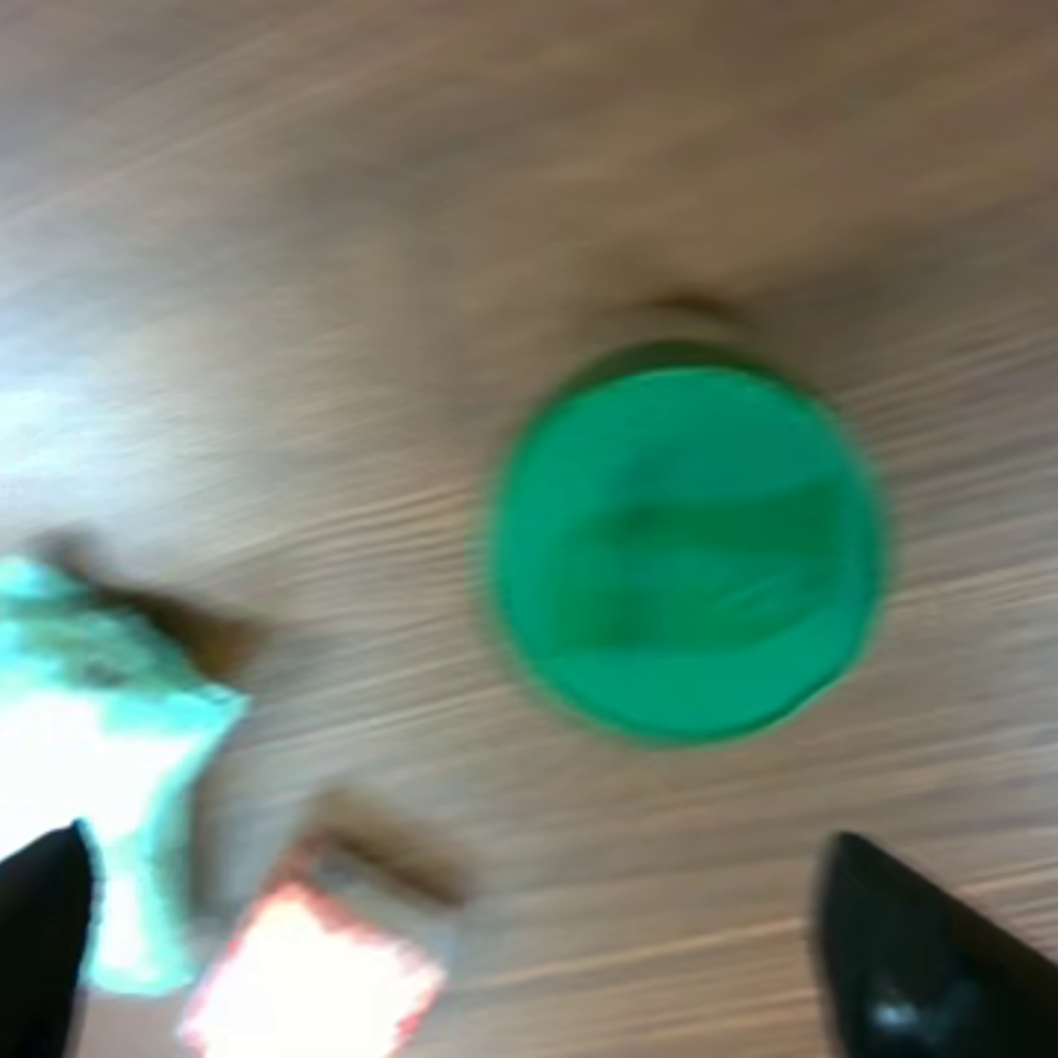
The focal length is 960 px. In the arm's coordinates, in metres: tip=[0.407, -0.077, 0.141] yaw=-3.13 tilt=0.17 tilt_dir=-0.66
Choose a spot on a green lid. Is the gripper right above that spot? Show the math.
Green lid: at (689, 533)
Where the gripper would land: (513, 602)
Error right in the picture ~ 0.028 m
Error up in the picture ~ 0.015 m
Picture right, in the arm's axes = (cos(yaw), sin(yaw)) = (cos(-3.13), sin(-3.13)) = (-1.000, -0.012)
Picture up, in the arm's axes = (-sin(yaw), cos(yaw)) = (0.012, -1.000)
Move = error right * picture right + error up * picture up = 0.028 * (-1.000, -0.012) + 0.015 * (0.012, -1.000) = (-0.028, -0.015) m
Goal = tip + move = (0.407, -0.077) + (-0.028, -0.015) = (0.379, -0.092) m
Length of the move = sqrt((-0.028)**2 + (-0.015)**2) = 0.032 m
Lined up (within 0.02 m)? 0.032 >= 0.02, so no
